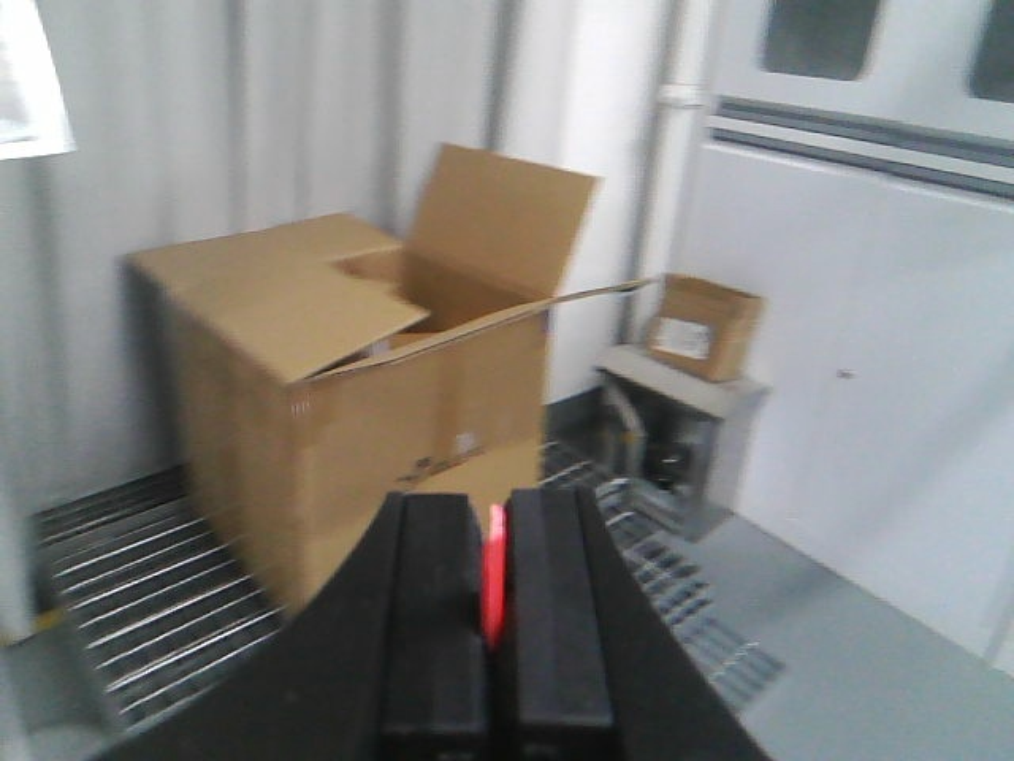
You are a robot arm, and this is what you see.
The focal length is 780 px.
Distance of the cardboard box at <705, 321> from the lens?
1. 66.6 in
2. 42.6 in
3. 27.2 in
1. 66.6 in

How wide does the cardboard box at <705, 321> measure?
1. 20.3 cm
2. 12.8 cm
1. 20.3 cm

